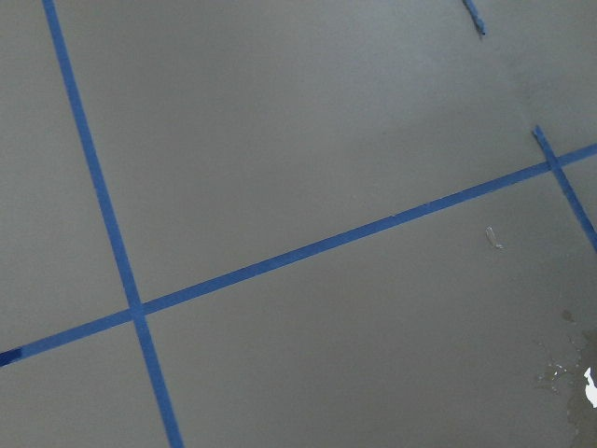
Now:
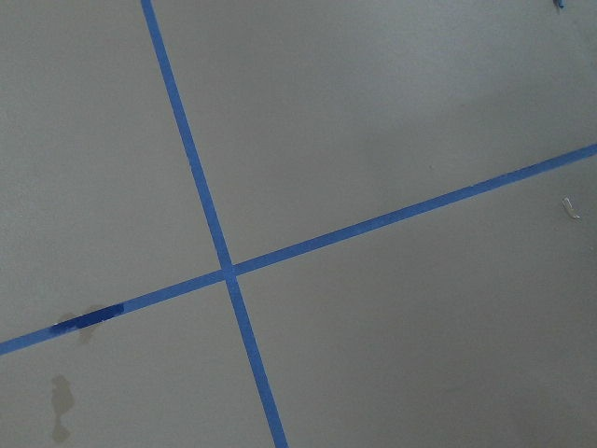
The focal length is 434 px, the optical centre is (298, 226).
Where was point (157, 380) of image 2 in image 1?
[56, 431]
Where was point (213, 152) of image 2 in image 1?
[123, 183]
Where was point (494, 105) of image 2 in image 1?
[417, 133]
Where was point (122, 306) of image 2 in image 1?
[19, 351]
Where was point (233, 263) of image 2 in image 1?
[142, 302]
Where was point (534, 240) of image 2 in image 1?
[457, 270]
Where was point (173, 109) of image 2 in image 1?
[82, 138]
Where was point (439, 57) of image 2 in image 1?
[362, 83]
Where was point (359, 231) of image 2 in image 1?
[277, 265]
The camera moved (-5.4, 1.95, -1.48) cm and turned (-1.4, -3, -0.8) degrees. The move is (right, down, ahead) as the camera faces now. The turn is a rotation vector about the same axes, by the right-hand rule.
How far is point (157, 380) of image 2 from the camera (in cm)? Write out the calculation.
Same point in image 1: (56, 431)
Lens distortion: small
With the camera's turn undone = (56, 431) rotated by (1.4, 3, 0.8) degrees = (85, 410)
Disparity in x = 85 − 157 = -72 px
Pixels from centre = 85 − 298 = -213 px
Depth = (focal length × move right − pixels from centre × move ahead) / disparity = (434 × (-5.4) − (-213) × (-1.48)) / (-72) = (-2343.6 − 315.24) / (-72) = -2658.84 / (-72) = 36.9 cm
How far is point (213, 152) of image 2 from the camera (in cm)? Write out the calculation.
Same point in image 1: (123, 183)
Lens distortion: small
With the camera's turn undone = (123, 183) rotated by (1.4, 3, 0.8) degrees = (149, 171)
Disparity in x = 149 − 213 = -64 px
Pixels from centre = 149 − 298 = -149 px
Depth = (focal length × move right − pixels from centre × move ahead) / disparity = (434 × (-5.4) − (-149) × (-1.48)) / (-64) = (-2343.6 − 220.52) / (-64) = -2564.12 / (-64) = 40.1 cm
